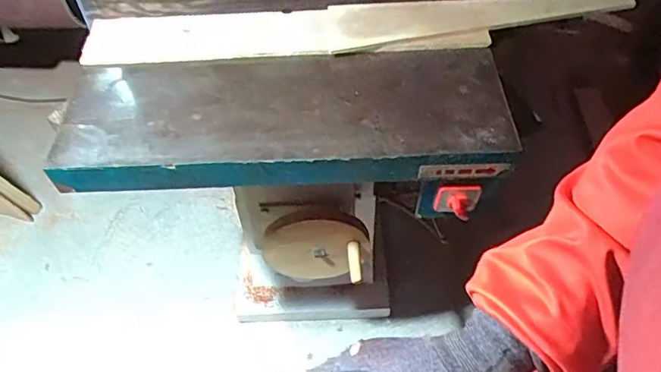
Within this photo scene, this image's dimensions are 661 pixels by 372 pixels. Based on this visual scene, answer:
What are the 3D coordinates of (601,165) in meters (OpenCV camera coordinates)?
(0.177, -0.013, 0.353)

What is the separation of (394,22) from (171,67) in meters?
0.355

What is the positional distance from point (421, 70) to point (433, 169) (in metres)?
0.171

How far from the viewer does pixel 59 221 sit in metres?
1.569

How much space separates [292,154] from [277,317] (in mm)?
771

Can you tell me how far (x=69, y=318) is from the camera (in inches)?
56.40

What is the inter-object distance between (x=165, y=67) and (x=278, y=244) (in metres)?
0.353

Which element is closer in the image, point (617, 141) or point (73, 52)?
point (617, 141)

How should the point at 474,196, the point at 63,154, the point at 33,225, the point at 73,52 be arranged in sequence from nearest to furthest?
1. the point at 63,154
2. the point at 474,196
3. the point at 33,225
4. the point at 73,52

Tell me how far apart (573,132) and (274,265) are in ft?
4.700

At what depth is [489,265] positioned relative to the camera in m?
0.375

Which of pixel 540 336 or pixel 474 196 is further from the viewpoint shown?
pixel 474 196

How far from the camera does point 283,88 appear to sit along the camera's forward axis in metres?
0.780

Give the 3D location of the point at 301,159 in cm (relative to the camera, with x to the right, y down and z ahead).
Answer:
(-3.8, -3.5, 71.1)

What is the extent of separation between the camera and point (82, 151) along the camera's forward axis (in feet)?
2.351

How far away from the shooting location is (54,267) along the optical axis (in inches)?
58.66

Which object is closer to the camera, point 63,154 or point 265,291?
point 63,154

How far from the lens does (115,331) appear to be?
1.438m

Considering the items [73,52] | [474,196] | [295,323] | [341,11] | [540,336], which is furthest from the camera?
[73,52]

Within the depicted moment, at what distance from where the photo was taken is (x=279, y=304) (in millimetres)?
1386

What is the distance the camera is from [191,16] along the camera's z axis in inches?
34.78

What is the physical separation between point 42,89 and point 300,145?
1.562 m

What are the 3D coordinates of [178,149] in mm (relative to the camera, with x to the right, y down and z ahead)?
(-201, -48, 713)
